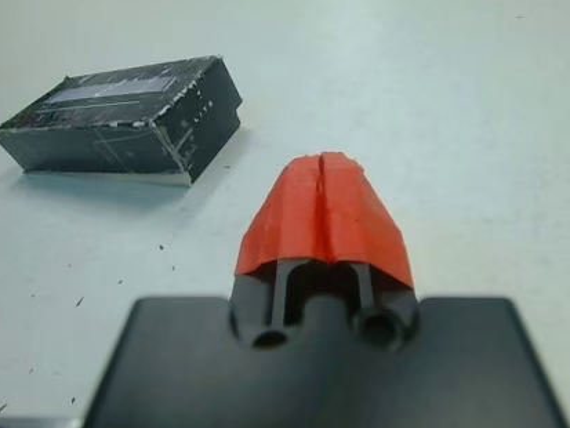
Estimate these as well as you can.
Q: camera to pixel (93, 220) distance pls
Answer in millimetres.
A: About 177 mm
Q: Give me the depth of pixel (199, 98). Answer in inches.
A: About 6.9 in
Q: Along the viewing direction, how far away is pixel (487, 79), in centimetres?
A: About 17.4 cm
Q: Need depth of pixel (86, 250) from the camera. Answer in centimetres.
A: About 16.5 cm
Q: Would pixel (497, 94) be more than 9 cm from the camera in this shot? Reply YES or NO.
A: YES
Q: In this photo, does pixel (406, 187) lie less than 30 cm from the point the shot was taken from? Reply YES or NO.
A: YES
